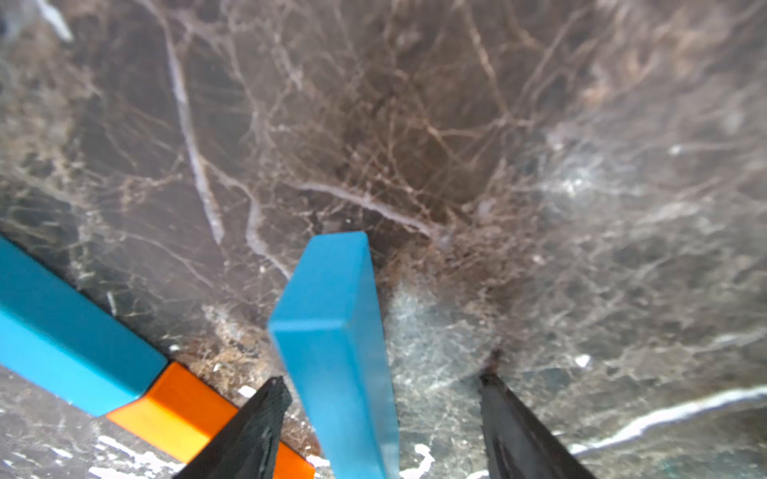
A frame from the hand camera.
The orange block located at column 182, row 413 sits 73 millimetres from the gripper's fingertips.
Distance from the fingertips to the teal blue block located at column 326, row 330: 63 millimetres.
